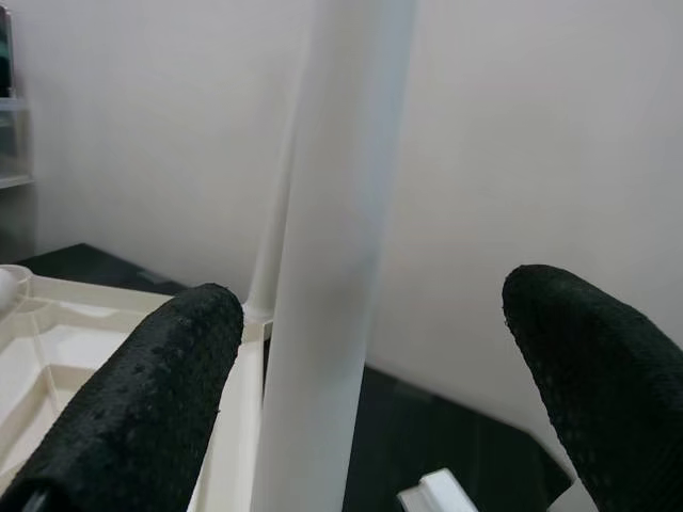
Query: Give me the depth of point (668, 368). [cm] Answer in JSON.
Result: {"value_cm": 6.2}
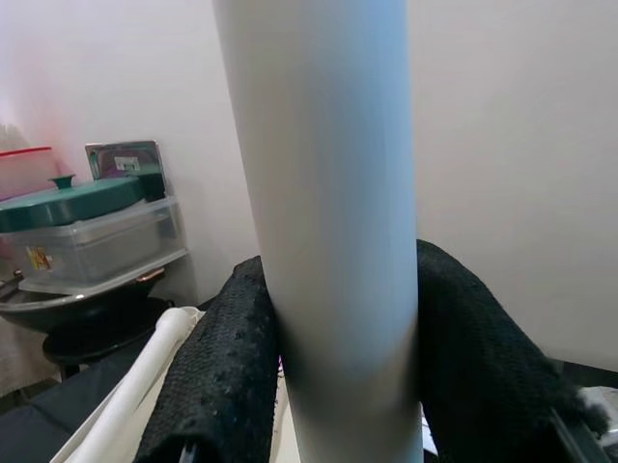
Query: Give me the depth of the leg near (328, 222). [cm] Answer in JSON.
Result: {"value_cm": 6.2}
